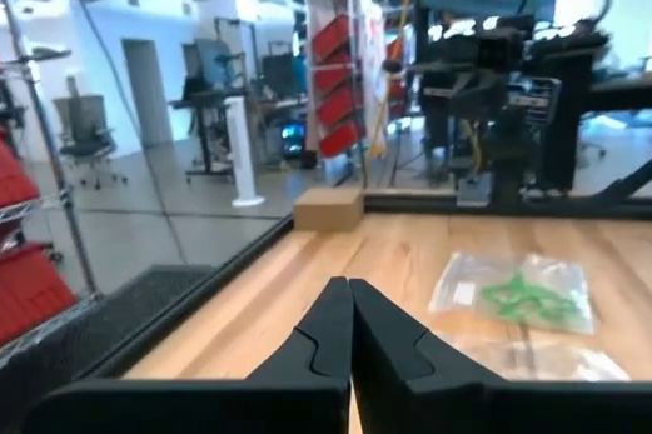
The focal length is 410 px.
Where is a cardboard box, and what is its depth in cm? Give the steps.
Location: (329, 206)
Edge pixels: (294, 209), (363, 209)
Apparent size = 363 - 294 = 69 px
Real size ~ 12.4 cm
Depth = focal length * real size / apparent size = 410 * 12.4 / 69 = 73.7 cm
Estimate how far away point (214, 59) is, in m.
4.345
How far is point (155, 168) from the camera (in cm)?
498.4
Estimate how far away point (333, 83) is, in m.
3.839
